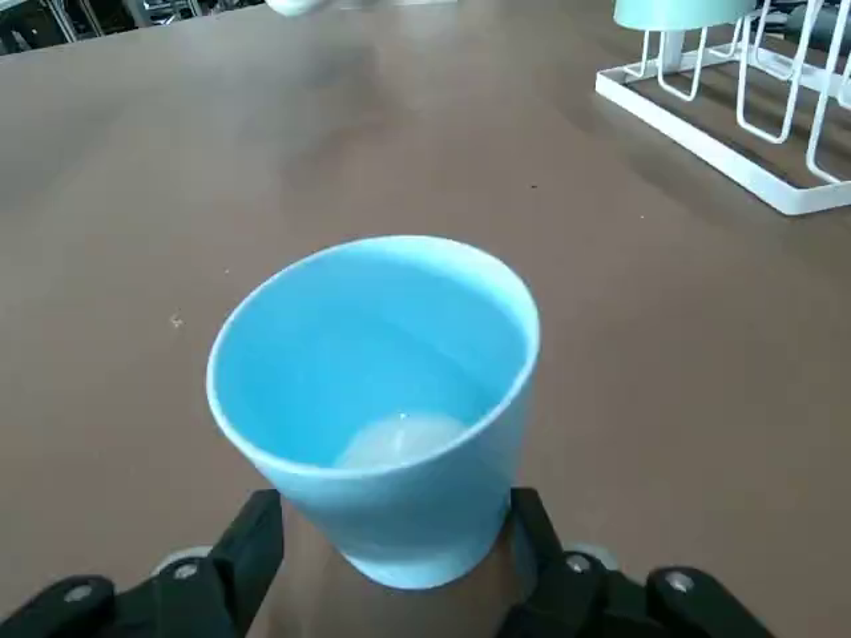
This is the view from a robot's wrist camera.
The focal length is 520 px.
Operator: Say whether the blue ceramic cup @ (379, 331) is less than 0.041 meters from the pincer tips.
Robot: No
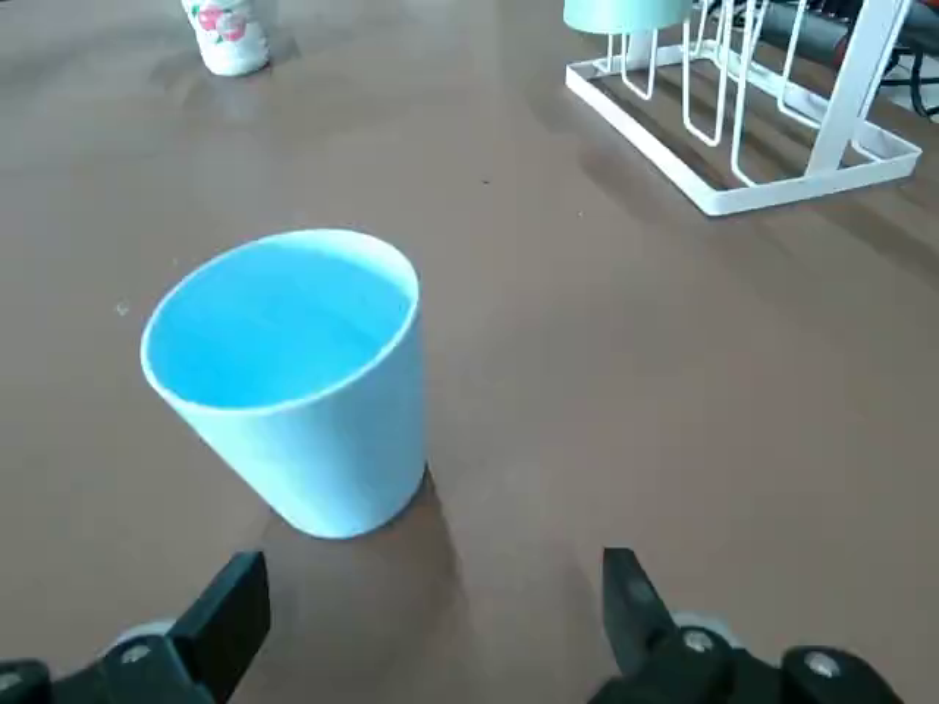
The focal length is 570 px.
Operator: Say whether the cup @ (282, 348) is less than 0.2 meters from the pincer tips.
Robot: Yes
